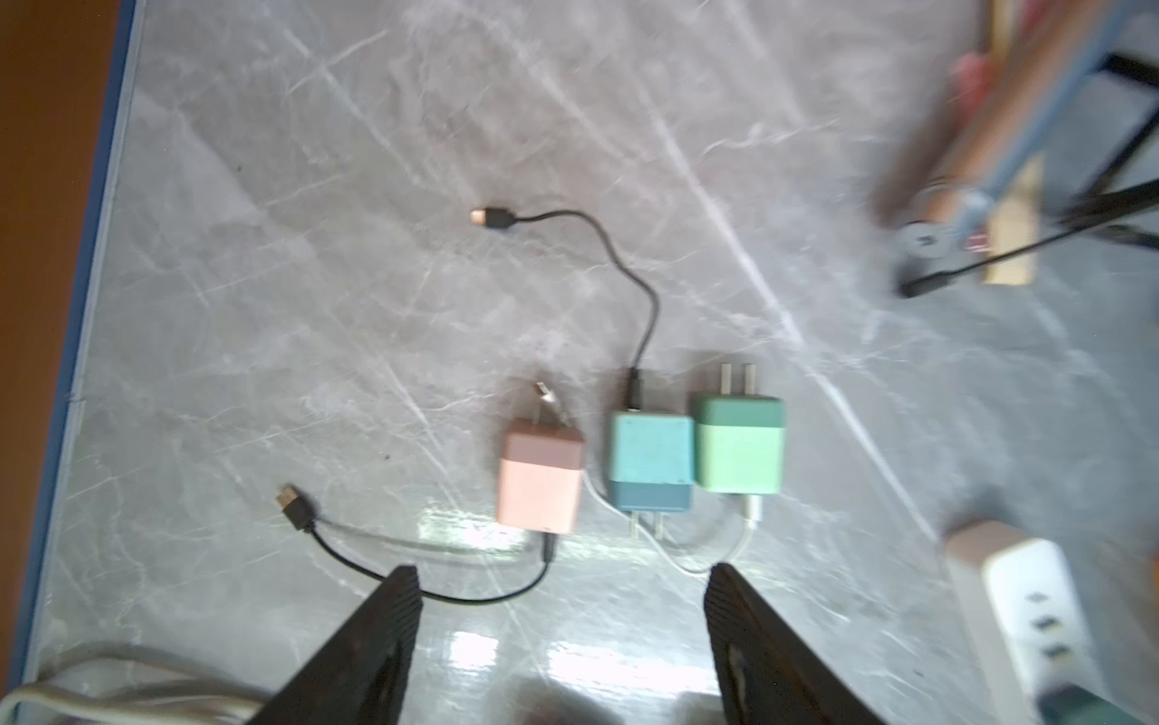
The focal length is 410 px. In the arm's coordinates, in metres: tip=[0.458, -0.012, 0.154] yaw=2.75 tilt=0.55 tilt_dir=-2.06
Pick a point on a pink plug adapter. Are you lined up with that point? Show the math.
Pink plug adapter: at (541, 464)
Going straight down, the gripper lands at: (554, 485)
Gap right in the image ~ -0.006 m
Gap up in the image ~ 0.009 m
Image right, in the arm's axes = (cos(yaw), sin(yaw)) = (cos(2.75), sin(2.75)) = (-0.924, 0.382)
Image up, in the arm's axes = (-sin(yaw), cos(yaw)) = (-0.382, -0.924)
Move = gap right * image right + gap up * image up = -0.006 * (-0.924, 0.382) + 0.009 * (-0.382, -0.924) = (0.002, -0.011) m
New position = tip + move = (0.458, -0.012) + (0.002, -0.011) = (0.460, -0.023) m
Length of the move = sqrt(0.002**2 + (-0.011)**2) = 0.011 m
Lined up (within 0.02 m)? 0.011 < 0.02, so yes
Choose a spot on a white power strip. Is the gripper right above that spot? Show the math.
White power strip: at (1008, 567)
Going straight down, the gripper lands at: (554, 485)
Gap right in the image ~ 0.231 m
Gap up in the image ~ -0.042 m
Image right, in the arm's axes = (cos(yaw), sin(yaw)) = (cos(2.75), sin(2.75)) = (-0.924, 0.382)
Image up, in the arm's axes = (-sin(yaw), cos(yaw)) = (-0.382, -0.924)
Move = gap right * image right + gap up * image up = 0.231 * (-0.924, 0.382) + (-0.042) * (-0.382, -0.924) = (-0.197, 0.127) m
New position = tip + move = (0.458, -0.012) + (-0.197, 0.127) = (0.261, 0.115) m
Length of the move = sqrt((-0.197)**2 + 0.127**2) = 0.234 m
Lined up (within 0.02 m)? 0.234 >= 0.02, so no
